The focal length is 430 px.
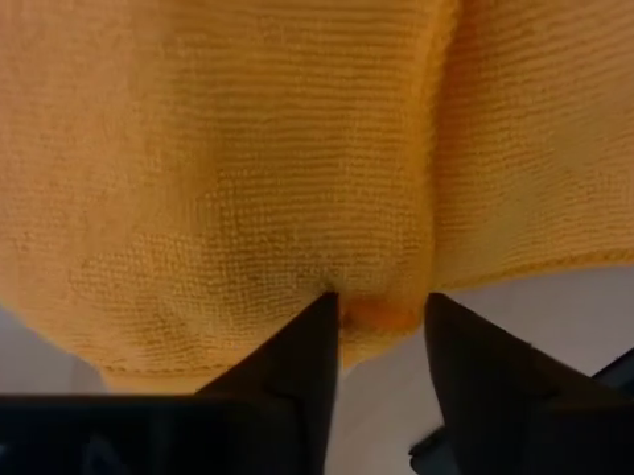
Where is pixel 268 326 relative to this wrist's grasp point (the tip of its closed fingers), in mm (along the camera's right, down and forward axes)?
(-30, 2, 0)

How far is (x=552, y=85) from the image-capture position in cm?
7.9

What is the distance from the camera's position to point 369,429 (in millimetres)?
161

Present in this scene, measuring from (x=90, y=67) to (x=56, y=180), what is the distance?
0.024 meters

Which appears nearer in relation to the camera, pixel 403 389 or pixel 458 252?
pixel 458 252

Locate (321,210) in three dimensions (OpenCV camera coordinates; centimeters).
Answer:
(0.1, -0.6, 9.3)

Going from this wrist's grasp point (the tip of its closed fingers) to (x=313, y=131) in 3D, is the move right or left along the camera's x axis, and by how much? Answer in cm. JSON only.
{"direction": "left", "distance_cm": 1.8}

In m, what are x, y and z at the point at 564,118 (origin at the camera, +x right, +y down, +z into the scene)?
(0.049, -0.024, 0.082)

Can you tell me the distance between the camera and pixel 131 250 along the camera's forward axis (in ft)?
0.309

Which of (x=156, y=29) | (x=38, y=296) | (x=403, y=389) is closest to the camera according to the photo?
(x=156, y=29)

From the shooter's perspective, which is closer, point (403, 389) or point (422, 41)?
point (422, 41)

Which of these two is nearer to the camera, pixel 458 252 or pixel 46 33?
pixel 46 33

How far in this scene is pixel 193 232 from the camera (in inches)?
3.66

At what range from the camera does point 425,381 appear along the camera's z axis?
0.142 metres

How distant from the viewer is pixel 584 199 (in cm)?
9.2

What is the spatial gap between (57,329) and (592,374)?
0.491 ft

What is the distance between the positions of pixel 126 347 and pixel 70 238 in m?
0.033

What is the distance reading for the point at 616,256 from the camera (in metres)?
0.100

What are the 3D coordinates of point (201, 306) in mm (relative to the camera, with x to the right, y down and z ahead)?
(-27, 16, 102)

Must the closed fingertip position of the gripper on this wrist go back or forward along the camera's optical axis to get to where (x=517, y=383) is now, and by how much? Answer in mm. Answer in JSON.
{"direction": "back", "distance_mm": 48}

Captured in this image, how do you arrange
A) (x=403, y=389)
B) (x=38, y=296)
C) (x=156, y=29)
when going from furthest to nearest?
(x=403, y=389), (x=38, y=296), (x=156, y=29)

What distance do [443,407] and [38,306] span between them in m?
0.095

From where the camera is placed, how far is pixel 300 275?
0.102 m

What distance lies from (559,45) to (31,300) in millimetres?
124

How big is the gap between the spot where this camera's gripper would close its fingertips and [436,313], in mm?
18

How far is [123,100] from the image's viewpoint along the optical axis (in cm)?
8.0
